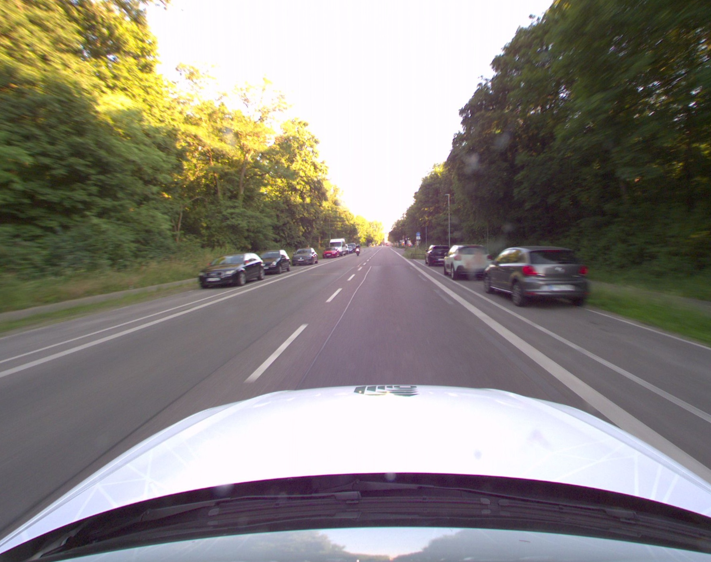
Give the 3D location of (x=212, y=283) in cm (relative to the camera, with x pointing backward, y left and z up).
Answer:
(-1593, 570, -5)

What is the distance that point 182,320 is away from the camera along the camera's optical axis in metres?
8.97

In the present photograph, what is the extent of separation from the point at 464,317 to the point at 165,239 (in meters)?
21.2

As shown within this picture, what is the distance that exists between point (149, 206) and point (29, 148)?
746 centimetres

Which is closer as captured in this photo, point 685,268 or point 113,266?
point 685,268

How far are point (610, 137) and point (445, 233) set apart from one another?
5434cm

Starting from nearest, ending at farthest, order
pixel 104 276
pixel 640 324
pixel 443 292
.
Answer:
pixel 640 324, pixel 443 292, pixel 104 276

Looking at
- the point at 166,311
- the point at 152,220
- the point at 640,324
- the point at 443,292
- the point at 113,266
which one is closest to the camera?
the point at 640,324

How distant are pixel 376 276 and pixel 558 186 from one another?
1052 cm

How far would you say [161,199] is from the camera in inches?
1107

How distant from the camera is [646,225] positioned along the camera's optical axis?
1457cm

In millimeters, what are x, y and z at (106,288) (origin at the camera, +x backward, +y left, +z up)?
(-17088, 10459, -221)

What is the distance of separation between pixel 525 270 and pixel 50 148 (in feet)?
65.9

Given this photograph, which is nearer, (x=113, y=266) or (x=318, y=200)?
(x=113, y=266)

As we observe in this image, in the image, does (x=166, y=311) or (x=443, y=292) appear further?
(x=443, y=292)

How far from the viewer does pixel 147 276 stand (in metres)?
19.9

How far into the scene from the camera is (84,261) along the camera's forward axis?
55.8 ft

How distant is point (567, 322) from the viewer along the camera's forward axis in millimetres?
7068

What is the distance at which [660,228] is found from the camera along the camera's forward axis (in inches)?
521

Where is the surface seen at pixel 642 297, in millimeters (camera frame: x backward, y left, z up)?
(-8280, -6468, -362)

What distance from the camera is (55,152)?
1774cm

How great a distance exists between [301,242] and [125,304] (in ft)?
146

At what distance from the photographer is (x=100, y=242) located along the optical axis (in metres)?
18.8
